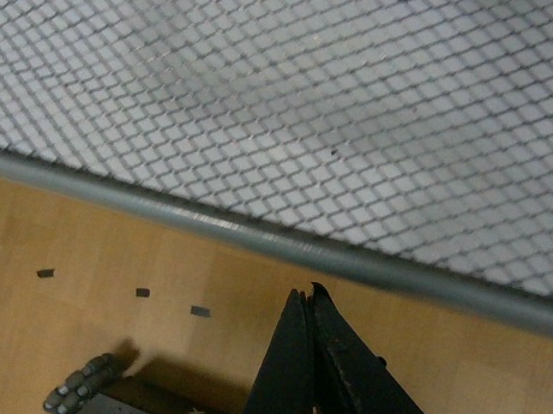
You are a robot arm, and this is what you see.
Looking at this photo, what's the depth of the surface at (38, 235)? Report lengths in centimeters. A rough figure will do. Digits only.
102
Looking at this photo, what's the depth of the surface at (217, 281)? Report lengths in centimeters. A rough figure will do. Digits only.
96
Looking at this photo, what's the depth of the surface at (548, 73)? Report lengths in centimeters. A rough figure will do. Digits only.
14
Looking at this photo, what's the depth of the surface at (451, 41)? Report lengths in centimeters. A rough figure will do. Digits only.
15
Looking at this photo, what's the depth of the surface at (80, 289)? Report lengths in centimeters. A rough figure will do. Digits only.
100
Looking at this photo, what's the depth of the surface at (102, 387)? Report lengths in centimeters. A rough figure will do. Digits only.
93
